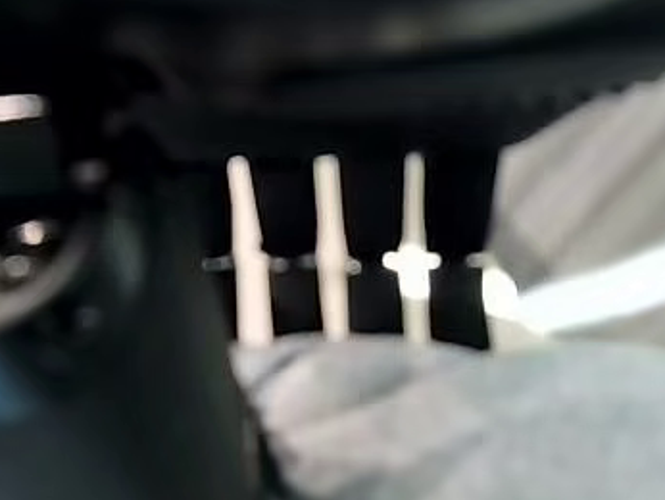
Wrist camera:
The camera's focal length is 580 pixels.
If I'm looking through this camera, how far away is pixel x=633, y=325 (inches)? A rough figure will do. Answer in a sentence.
From the lens, pixel x=633, y=325 is about 29 in away.

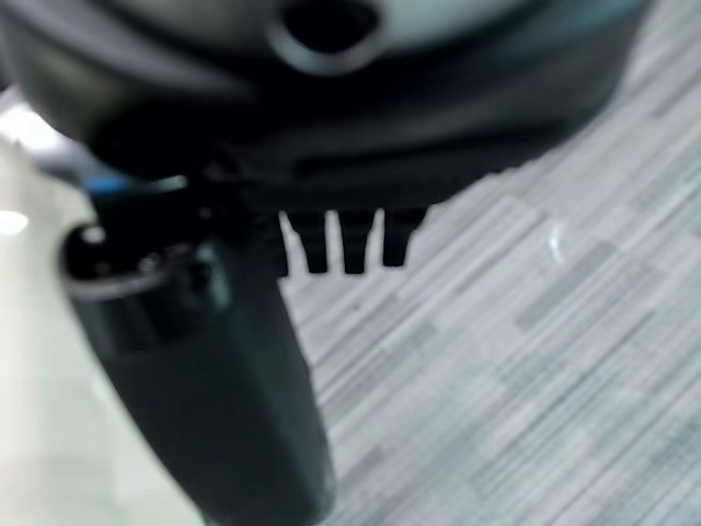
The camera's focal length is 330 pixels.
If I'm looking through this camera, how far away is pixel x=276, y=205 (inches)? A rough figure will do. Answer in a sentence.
From the lens, pixel x=276, y=205 is about 3 in away.

